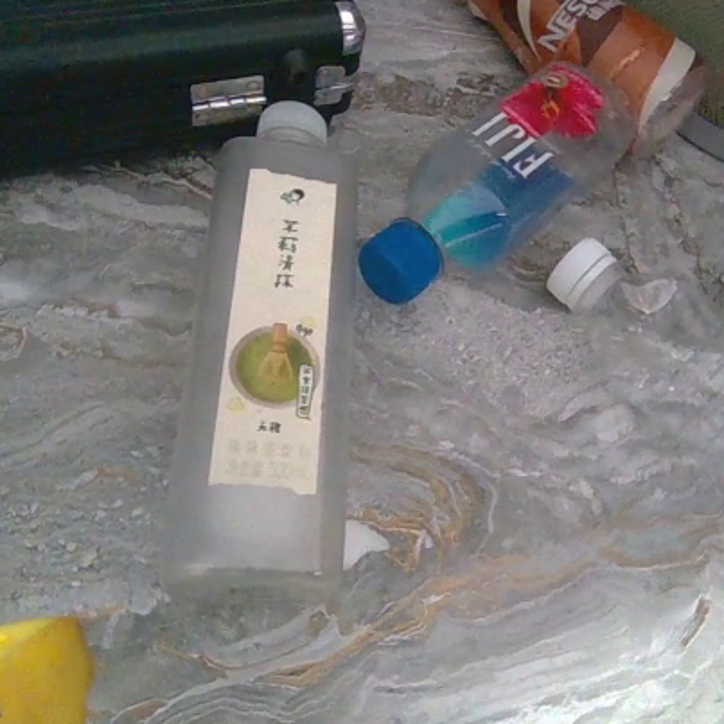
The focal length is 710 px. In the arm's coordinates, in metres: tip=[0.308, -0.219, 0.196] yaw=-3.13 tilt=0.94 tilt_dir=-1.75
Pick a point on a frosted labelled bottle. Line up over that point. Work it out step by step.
Frosted labelled bottle: pixel (263, 362)
Where the gripper would land: (306, 710)
Error right in the image ≈ -0.028 m
Error up in the image ≈ 0.102 m
Image right, in the arm's axes = (cos(yaw), sin(yaw)) = (cos(-3.13), sin(-3.13)) = (-1.000, -0.012)
Image up, in the arm's axes = (-sin(yaw), cos(yaw)) = (0.012, -1.000)
Move = error right * image right + error up * image up = -0.028 * (-1.000, -0.012) + 0.102 * (0.012, -1.000) = (0.029, -0.102) m
Goal = tip + move = (0.308, -0.219) + (0.029, -0.102) = (0.337, -0.321) m
Distance to move = sqrt(0.029^2 + (-0.102)^2) = 0.106 m
Lined up before the move (within 0.02 m)? 0.106 >= 0.02, so no
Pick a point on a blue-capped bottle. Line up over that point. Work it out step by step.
Blue-capped bottle: pixel (496, 180)
Where the gripper would land: (306, 710)
Error right in the image ≈ 0.059 m
Error up in the image ≈ 0.205 m
Image right, in the arm's axes = (cos(yaw), sin(yaw)) = (cos(-3.13), sin(-3.13)) = (-1.000, -0.012)
Image up, in the arm's axes = (-sin(yaw), cos(yaw)) = (0.012, -1.000)
Move = error right * image right + error up * image up = 0.059 * (-1.000, -0.012) + 0.205 * (0.012, -1.000) = (-0.057, -0.206) m
Goal = tip + move = (0.308, -0.219) + (-0.057, -0.206) = (0.251, -0.425) m
Distance to move = sqrt((-0.057)^2 + (-0.206)^2) = 0.214 m
Lined up before the move (within 0.02 m)? 0.214 >= 0.02, so no
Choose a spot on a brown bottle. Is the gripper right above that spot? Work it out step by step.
Brown bottle: pixel (577, 31)
Where the gripper would land: (306, 710)
Error right in the image ≈ 0.106 m
Error up in the image ≈ 0.312 m
Image right, in the arm's axes = (cos(yaw), sin(yaw)) = (cos(-3.13), sin(-3.13)) = (-1.000, -0.012)
Image up, in the arm's axes = (-sin(yaw), cos(yaw)) = (0.012, -1.000)
Move = error right * image right + error up * image up = 0.106 * (-1.000, -0.012) + 0.312 * (0.012, -1.000) = (-0.102, -0.313) m
Goal = tip + move = (0.308, -0.219) + (-0.102, -0.313) = (0.206, -0.532) m
Distance to move = sqrt((-0.102)^2 + (-0.313)^2) = 0.329 m
Lined up (within 0.02 m)? 0.329 >= 0.02, so no
